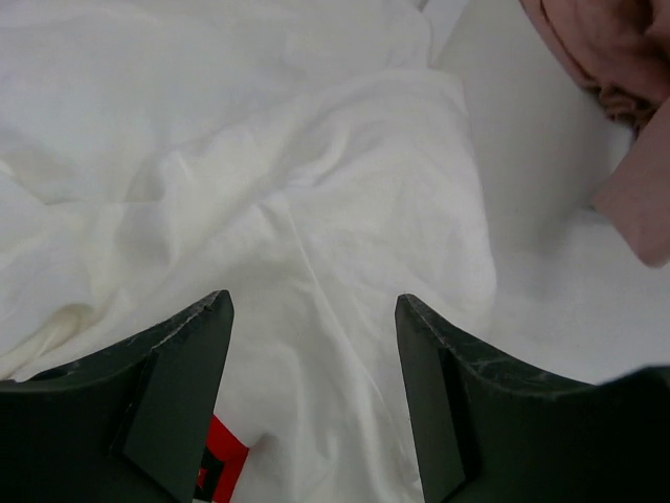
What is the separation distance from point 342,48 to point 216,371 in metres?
0.271

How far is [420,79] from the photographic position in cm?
29.2

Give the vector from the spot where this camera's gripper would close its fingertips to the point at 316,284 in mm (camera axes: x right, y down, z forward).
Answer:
(0, -1, 68)

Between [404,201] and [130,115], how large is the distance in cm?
17.7

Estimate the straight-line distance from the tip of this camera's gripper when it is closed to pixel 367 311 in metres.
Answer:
0.073

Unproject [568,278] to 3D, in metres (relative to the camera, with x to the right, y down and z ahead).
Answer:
(0.190, 0.018, 0.320)

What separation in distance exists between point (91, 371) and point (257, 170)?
0.205 m

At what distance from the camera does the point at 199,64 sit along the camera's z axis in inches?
10.85

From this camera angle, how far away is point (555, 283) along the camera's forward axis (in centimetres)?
31.5

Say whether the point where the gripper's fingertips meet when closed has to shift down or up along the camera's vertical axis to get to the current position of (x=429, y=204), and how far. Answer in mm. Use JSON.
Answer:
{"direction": "up", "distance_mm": 46}

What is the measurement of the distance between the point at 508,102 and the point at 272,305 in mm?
276

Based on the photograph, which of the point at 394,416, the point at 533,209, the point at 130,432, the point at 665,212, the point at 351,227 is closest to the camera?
the point at 130,432

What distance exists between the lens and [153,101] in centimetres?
26.0

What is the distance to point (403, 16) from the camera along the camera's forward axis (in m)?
0.341

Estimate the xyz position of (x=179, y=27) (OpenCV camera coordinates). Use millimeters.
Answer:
(-101, -156, 278)

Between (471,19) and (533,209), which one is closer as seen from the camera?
(533,209)

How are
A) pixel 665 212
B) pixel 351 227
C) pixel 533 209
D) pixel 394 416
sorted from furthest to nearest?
pixel 533 209, pixel 665 212, pixel 351 227, pixel 394 416

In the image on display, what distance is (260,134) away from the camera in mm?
275

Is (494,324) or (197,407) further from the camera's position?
(494,324)

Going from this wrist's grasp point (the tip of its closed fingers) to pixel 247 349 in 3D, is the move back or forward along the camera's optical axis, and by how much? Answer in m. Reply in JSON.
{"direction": "forward", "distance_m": 0.068}

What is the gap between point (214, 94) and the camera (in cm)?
27.3

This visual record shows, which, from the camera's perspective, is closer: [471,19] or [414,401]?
[414,401]

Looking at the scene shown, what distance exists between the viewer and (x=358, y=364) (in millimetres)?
210

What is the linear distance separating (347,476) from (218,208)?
166 mm

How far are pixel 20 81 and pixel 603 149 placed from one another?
45.2 cm

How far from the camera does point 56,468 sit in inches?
2.38

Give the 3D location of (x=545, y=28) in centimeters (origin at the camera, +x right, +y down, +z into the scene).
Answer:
(20.8, -21.5, 38.6)
